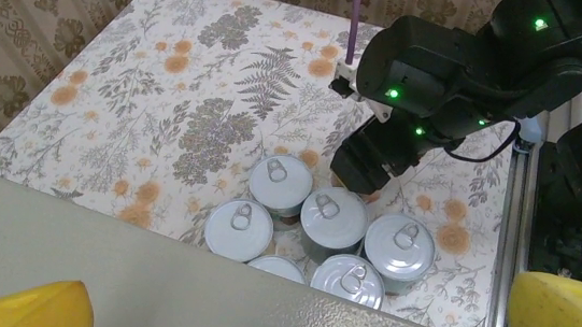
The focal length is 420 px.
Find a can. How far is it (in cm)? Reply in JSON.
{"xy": [345, 275], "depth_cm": 42.6}
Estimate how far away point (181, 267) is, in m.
0.143
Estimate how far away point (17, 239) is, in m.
0.150
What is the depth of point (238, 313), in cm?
13.4
